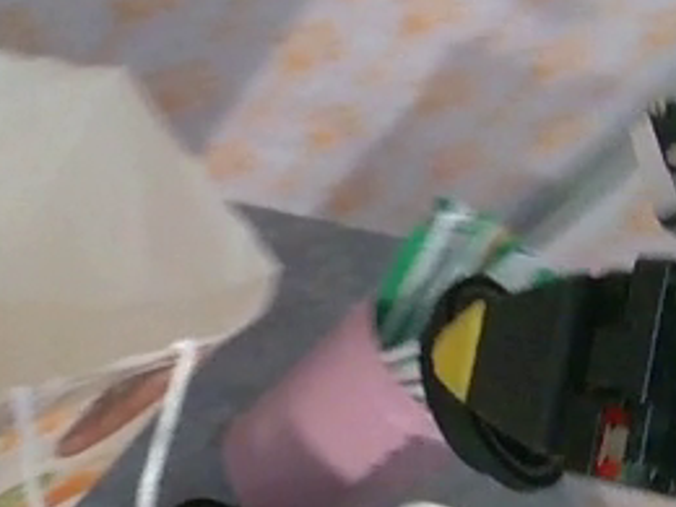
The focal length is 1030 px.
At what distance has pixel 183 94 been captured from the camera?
29.79 inches

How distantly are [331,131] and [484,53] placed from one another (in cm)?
13.3

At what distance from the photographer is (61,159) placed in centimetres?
43.5

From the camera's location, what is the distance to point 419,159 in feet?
3.02

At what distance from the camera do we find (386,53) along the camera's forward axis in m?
0.80

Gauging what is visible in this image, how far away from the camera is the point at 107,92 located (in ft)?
1.33

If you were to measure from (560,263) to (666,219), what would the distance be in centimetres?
68.7

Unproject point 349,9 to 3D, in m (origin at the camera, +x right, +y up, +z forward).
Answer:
(0.006, 0.176, 0.750)

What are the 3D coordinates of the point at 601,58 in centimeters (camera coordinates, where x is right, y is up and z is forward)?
(21.2, 16.0, 89.1)

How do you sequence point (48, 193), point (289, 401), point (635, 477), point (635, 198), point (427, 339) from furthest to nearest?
point (635, 198)
point (289, 401)
point (48, 193)
point (427, 339)
point (635, 477)

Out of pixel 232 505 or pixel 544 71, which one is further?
pixel 544 71

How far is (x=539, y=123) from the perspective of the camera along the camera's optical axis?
3.069ft

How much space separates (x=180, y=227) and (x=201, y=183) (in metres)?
0.02

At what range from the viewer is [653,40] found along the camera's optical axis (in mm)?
895

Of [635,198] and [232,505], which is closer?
[232,505]

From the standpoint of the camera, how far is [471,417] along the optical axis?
38.2 cm

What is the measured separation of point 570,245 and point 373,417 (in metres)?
0.47

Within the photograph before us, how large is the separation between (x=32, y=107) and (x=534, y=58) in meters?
0.55

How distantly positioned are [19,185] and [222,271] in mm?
109

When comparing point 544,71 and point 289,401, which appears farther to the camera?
point 544,71

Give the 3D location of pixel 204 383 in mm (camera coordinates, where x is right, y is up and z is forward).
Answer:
(-94, -91, 713)

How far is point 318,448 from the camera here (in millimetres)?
622

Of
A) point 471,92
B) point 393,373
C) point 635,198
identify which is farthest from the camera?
point 635,198
